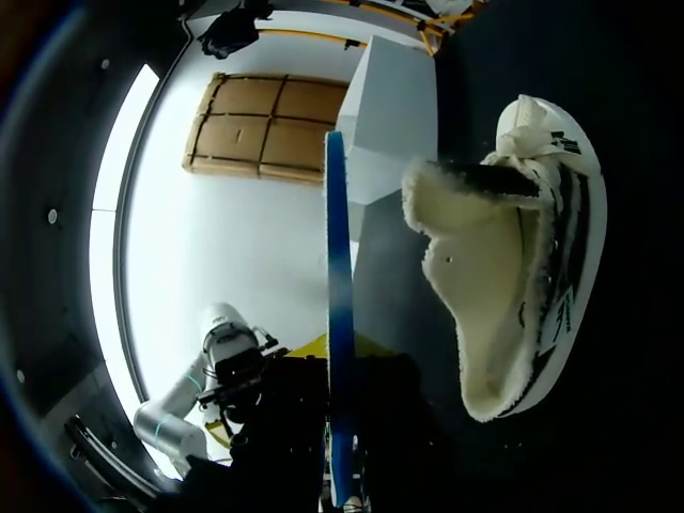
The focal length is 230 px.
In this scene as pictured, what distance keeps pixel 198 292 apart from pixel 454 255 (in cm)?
165.2

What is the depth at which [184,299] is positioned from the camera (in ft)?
4.344

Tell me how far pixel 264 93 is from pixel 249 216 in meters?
0.884

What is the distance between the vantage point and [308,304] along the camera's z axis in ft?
4.920

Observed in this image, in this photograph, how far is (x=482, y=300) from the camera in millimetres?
144

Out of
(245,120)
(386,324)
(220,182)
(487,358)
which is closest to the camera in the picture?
(487,358)

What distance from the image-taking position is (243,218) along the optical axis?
137.4cm

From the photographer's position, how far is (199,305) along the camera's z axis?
4.423 ft

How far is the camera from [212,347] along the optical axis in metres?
0.269

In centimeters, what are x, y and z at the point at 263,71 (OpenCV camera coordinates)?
(-59.7, -136.2, 119.3)

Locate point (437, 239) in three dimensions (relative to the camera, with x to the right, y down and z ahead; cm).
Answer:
(6.2, -0.9, 14.0)

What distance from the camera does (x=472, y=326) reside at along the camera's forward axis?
14.7 centimetres

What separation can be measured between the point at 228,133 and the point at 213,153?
6.58 inches

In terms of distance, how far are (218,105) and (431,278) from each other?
1731mm

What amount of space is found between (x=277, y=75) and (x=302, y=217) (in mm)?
1101

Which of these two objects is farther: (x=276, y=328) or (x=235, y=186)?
(x=276, y=328)

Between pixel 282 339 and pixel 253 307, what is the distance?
30.5 cm

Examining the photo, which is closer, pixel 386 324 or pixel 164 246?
pixel 386 324

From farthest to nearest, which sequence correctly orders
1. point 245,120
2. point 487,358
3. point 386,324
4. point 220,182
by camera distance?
1. point 220,182
2. point 245,120
3. point 386,324
4. point 487,358

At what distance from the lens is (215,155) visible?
1201 mm

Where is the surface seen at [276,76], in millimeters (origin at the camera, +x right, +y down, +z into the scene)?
(-485, -1279, 1204)

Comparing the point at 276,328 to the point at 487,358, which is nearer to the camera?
the point at 487,358

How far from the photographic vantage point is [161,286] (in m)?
1.284
